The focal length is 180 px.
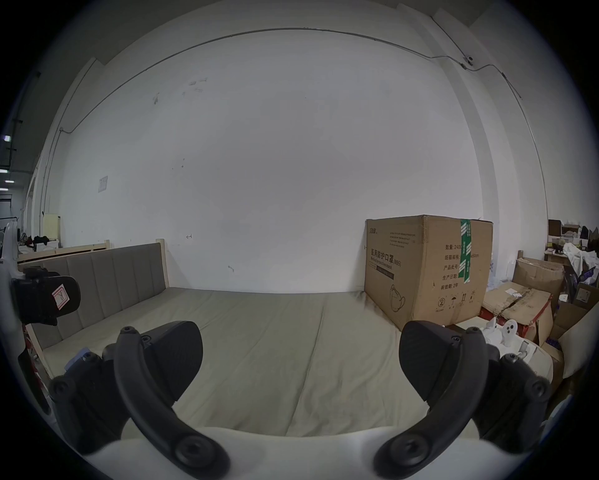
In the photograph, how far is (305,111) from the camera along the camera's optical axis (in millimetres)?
1078

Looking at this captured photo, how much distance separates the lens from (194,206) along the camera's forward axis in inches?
44.20

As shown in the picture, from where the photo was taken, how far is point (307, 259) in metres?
1.15

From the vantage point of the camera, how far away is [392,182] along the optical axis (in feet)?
3.63

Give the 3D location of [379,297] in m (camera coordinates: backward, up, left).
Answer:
(-0.905, -0.327, -0.454)

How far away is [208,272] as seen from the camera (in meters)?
1.15

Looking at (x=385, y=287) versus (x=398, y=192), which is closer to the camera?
(x=385, y=287)

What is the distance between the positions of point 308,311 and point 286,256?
0.40m

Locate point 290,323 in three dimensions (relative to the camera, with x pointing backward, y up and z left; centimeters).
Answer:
(-74.8, -38.0, 4.0)

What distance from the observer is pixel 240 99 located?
1067 millimetres

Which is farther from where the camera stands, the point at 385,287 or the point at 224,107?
the point at 224,107

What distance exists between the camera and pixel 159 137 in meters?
1.07

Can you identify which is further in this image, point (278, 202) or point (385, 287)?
point (278, 202)

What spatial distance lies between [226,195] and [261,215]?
0.966 feet

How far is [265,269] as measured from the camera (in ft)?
3.79

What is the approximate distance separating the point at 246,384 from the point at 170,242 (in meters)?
1.20

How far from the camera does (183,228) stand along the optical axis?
3.712 feet

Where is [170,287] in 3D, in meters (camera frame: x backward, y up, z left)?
(-1.131, -0.372, 1.016)

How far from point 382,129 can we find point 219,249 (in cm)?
148.5

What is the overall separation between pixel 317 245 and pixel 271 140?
79.1 cm

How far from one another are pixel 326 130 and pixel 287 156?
342 mm
